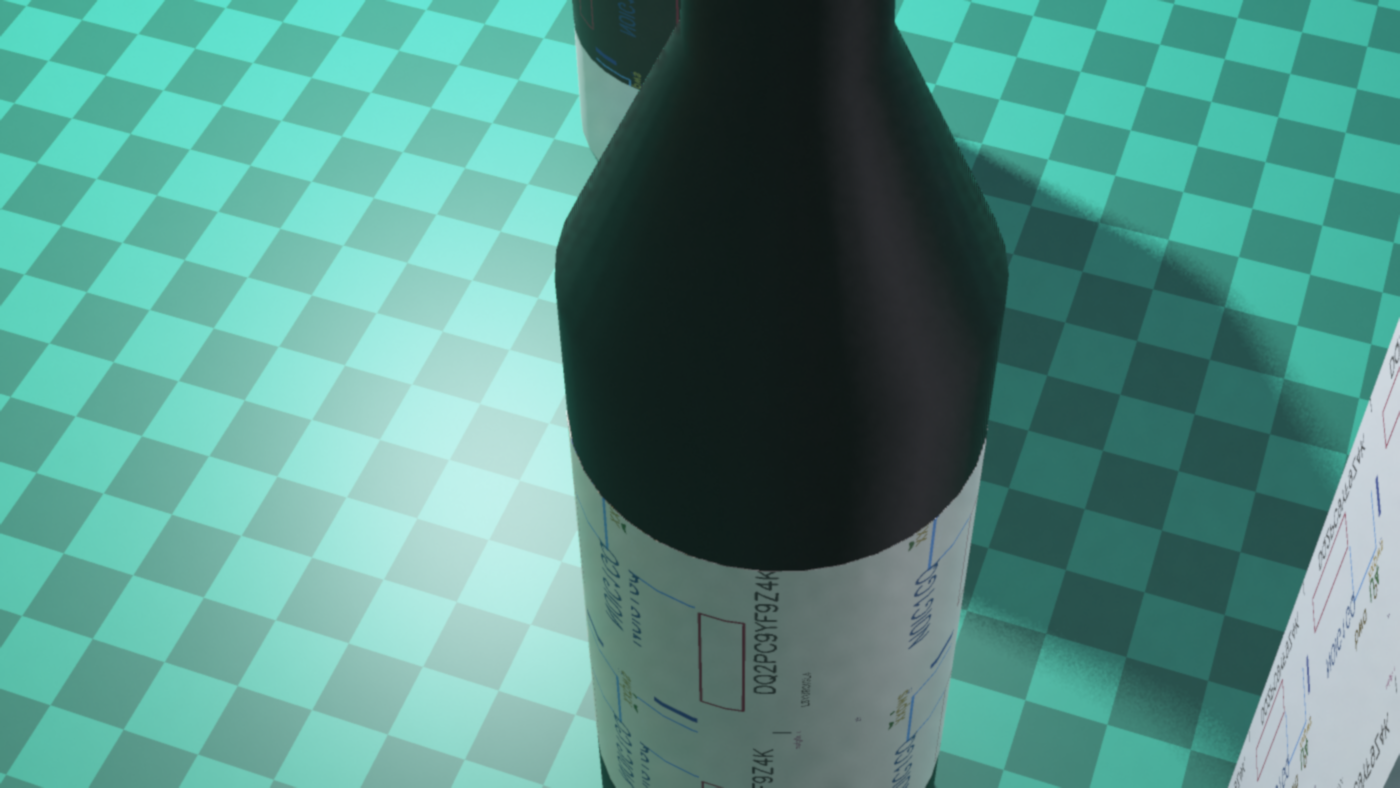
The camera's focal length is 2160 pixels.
### What's the distance from my viewpoint to the spot at column 666, row 450?
Measured from the camera, the spot at column 666, row 450 is 348 millimetres away.

### What margin of depth does the spot at column 982, row 80 have over the spot at column 778, row 212?
With the spot at column 778, row 212 set to zero depth, the spot at column 982, row 80 sits at 341 millimetres.

### Report the depth value at the spot at column 384, row 535.
From the lens, the spot at column 384, row 535 is about 555 millimetres away.

### Work out how far the spot at column 946, row 725 is from the camera's viewpoint.
The spot at column 946, row 725 appears at a camera distance of 518 millimetres.

### How much larger is the depth of the spot at column 649, row 61 than that of the spot at column 843, row 751?
With the spot at column 843, row 751 set to zero depth, the spot at column 649, row 61 sits at 174 millimetres.

